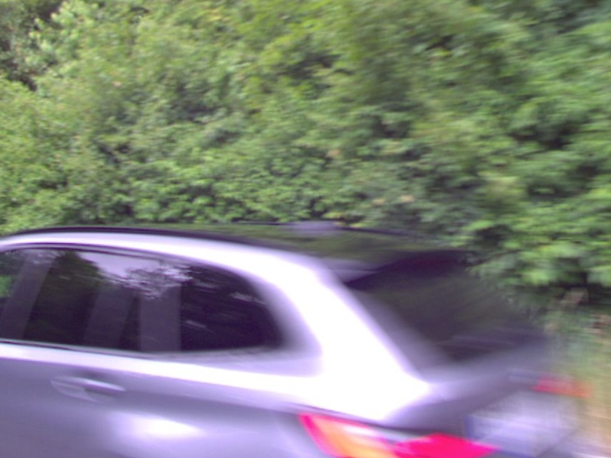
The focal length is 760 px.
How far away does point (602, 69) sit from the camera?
19.9ft

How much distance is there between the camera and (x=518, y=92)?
6271mm

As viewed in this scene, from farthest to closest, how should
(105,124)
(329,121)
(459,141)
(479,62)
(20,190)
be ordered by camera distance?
(20,190) → (105,124) → (329,121) → (479,62) → (459,141)

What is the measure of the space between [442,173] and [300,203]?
1423mm

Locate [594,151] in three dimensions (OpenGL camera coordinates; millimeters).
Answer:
(2118, 560, -5770)

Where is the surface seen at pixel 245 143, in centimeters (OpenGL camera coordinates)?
(-66, 90, -819)

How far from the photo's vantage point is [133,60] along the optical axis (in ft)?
29.8

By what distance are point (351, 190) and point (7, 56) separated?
429 inches

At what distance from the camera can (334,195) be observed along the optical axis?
7298 mm

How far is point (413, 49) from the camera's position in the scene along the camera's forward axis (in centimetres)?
638

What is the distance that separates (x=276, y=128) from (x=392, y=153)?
79.9 inches

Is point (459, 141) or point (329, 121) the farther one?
point (329, 121)

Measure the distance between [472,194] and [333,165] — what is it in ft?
6.70

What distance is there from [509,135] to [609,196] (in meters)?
0.92

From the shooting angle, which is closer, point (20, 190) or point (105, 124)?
point (105, 124)

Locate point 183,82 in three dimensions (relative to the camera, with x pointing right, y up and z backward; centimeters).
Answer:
(-143, 167, -879)

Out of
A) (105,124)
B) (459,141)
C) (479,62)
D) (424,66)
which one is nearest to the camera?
(459,141)

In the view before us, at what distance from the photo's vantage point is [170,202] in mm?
8254

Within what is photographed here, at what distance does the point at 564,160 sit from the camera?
5.84 m

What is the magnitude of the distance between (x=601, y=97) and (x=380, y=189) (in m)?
1.89

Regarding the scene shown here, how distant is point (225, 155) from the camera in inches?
311

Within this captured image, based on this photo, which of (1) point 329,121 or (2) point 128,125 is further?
(2) point 128,125

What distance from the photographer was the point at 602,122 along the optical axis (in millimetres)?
5784
